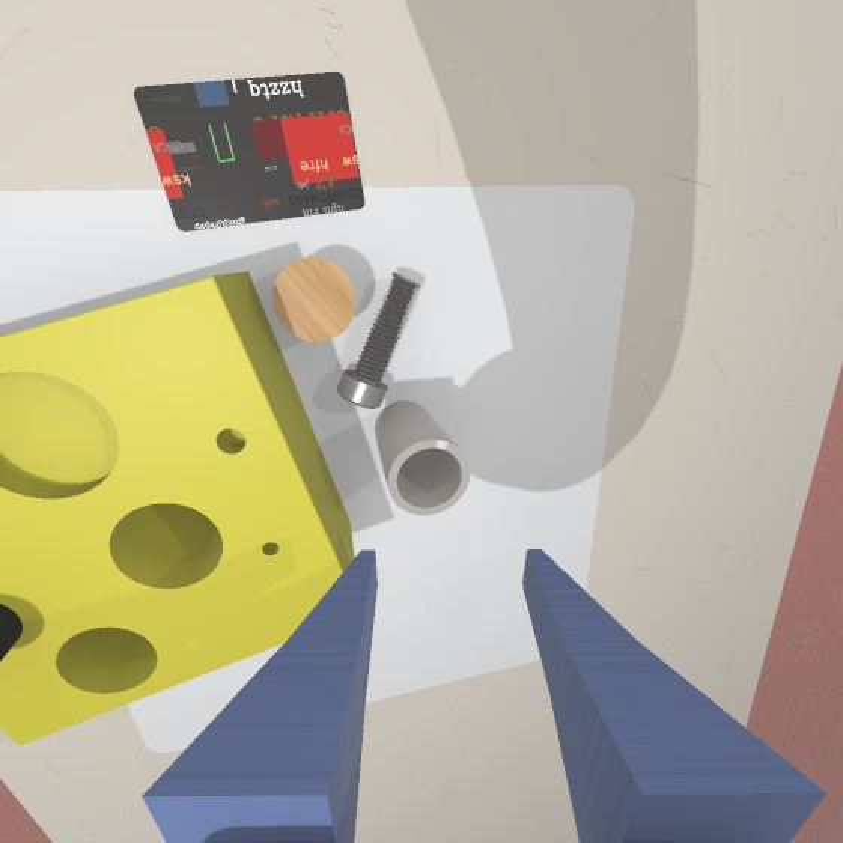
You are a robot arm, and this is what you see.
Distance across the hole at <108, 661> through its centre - 4 cm
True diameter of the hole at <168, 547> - 4 cm
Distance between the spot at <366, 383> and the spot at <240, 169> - 11 cm
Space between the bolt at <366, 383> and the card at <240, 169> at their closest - 3 cm
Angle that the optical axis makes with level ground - 66 degrees
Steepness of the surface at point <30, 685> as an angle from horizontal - 0 degrees
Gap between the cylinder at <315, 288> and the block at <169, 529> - 1 cm
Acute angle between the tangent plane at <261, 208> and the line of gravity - 90 degrees
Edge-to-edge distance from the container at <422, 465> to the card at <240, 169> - 10 cm
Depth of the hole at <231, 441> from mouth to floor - 1 cm
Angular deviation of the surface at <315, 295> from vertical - 90 degrees
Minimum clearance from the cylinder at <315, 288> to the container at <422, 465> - 5 cm
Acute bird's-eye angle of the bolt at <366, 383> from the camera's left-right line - 66 degrees
